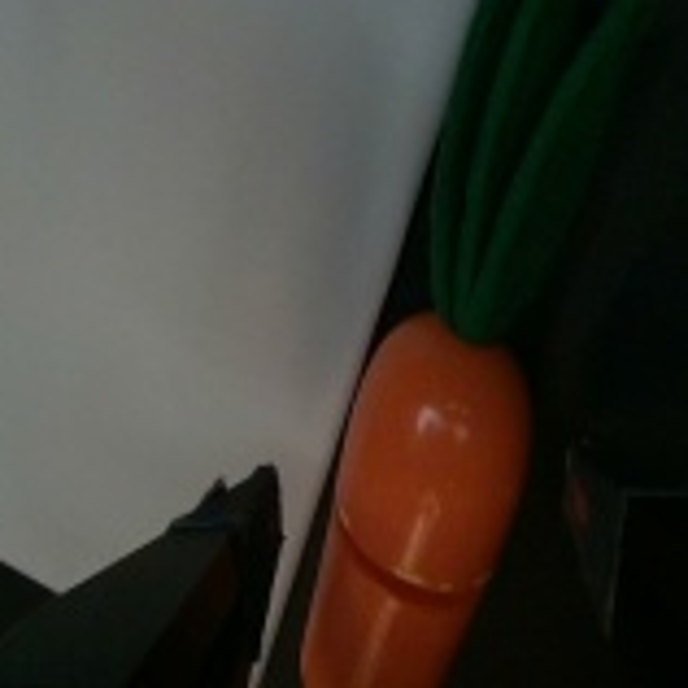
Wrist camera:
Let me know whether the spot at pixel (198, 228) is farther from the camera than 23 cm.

no

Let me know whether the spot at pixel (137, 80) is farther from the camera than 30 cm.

no

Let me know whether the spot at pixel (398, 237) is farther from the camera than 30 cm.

no

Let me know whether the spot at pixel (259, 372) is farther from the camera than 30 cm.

no

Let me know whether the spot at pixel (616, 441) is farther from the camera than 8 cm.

yes

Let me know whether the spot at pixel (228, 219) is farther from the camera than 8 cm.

yes

